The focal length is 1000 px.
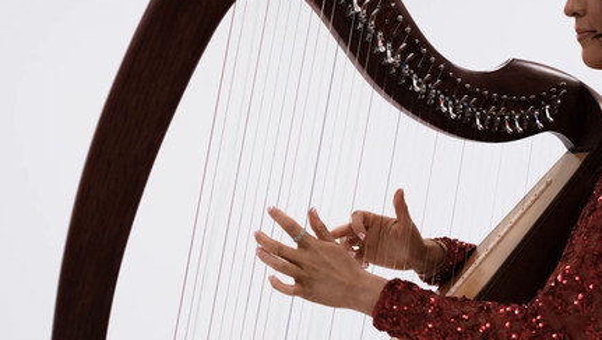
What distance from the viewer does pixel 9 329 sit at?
136 inches

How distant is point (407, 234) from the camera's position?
5.40ft

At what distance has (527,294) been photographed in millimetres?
1589

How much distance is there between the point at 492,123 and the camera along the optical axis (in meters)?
1.62

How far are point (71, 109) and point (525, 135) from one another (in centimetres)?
217

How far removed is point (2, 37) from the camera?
3384mm

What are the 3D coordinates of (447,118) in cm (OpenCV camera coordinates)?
(23, -8, 154)

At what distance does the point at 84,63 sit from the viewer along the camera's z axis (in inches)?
138

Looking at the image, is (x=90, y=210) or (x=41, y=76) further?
(x=41, y=76)

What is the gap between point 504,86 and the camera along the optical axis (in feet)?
5.39

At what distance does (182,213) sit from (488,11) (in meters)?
1.34

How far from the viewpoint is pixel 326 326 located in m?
3.54

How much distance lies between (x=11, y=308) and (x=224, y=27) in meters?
1.24

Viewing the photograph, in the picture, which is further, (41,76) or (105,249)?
(41,76)

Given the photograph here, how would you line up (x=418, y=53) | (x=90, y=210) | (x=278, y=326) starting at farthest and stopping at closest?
1. (x=278, y=326)
2. (x=418, y=53)
3. (x=90, y=210)

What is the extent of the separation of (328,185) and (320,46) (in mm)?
529

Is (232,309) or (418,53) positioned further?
(232,309)

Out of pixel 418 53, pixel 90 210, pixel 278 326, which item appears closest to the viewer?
pixel 90 210

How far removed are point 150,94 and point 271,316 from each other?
7.26ft

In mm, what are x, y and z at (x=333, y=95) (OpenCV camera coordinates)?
(105, -240, 3248)

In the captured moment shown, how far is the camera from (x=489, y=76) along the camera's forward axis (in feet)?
5.30

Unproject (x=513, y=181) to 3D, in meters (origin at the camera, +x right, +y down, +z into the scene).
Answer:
(0.69, 0.04, 3.23)

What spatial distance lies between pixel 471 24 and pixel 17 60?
5.33 feet
